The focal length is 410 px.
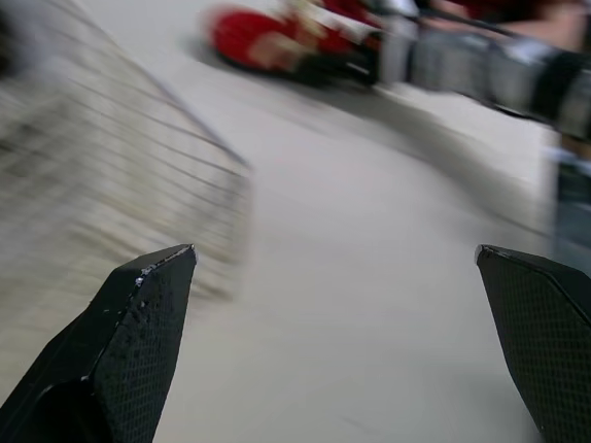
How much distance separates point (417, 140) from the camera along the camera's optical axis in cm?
41.7

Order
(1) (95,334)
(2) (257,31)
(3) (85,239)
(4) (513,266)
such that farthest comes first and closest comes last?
(2) (257,31)
(3) (85,239)
(4) (513,266)
(1) (95,334)

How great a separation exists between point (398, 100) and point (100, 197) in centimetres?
33.4

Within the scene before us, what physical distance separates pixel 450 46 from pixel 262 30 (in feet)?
0.618

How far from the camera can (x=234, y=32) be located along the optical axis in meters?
0.430

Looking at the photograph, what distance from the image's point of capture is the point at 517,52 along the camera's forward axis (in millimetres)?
346

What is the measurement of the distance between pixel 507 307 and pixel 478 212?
29.1cm

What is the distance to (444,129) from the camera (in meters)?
0.440

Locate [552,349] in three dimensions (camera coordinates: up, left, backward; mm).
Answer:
(-23, -45, -70)

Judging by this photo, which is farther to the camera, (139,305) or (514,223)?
(514,223)

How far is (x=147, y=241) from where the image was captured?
10.82 inches

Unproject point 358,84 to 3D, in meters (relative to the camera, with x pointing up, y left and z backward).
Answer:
(0.158, -0.074, -0.474)

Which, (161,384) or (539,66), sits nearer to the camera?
(161,384)

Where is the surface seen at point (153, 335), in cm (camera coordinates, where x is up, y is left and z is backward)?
(-2.1, 2.6, -7.4)

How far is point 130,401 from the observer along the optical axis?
0.211 feet

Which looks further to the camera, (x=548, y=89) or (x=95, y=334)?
(x=548, y=89)

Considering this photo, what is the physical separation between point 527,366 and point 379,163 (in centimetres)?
31.5

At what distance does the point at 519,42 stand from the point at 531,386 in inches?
14.31

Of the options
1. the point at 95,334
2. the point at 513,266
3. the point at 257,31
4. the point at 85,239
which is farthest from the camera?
the point at 257,31

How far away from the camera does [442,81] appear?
0.394m

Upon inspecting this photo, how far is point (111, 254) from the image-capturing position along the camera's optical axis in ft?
0.867

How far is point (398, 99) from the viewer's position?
0.468 meters
